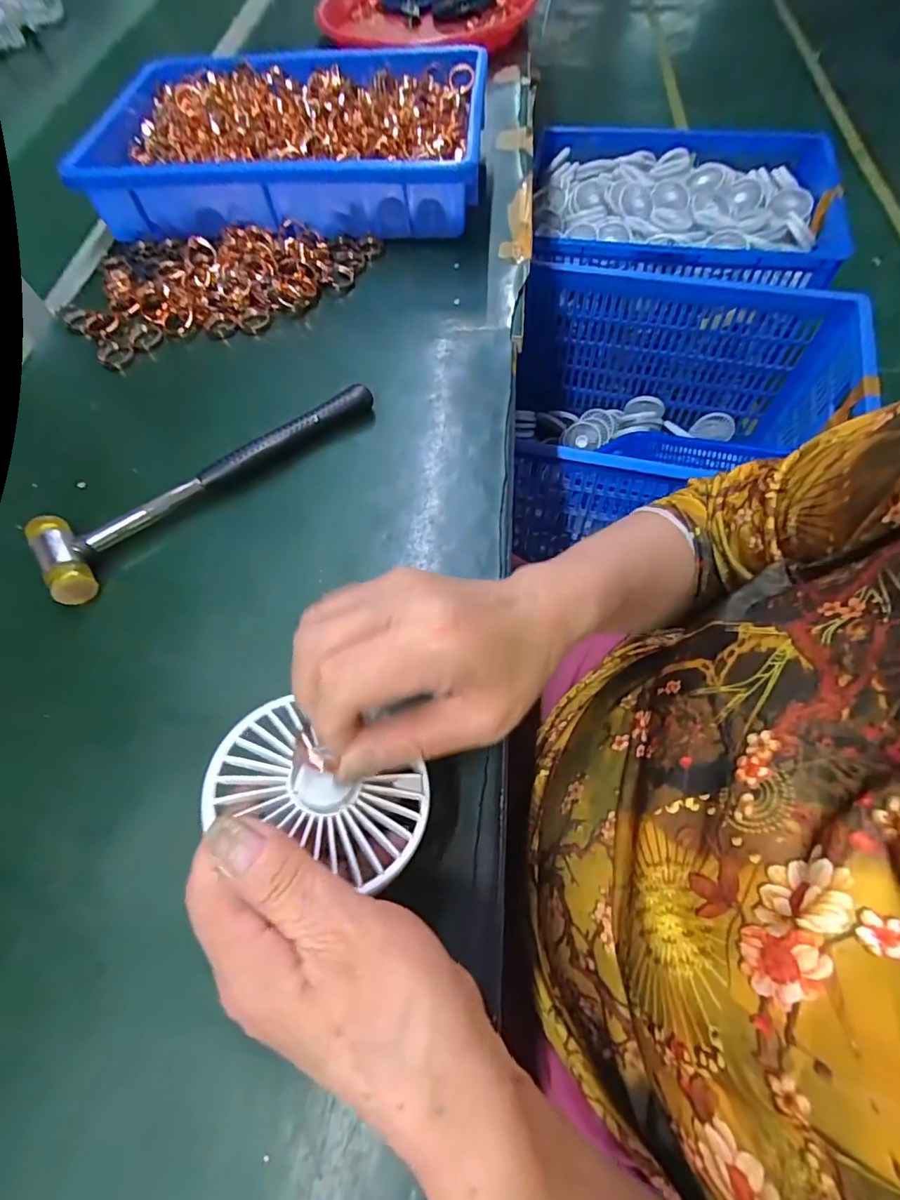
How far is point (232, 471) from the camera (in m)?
0.328
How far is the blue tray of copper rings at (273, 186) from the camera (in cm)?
47.7
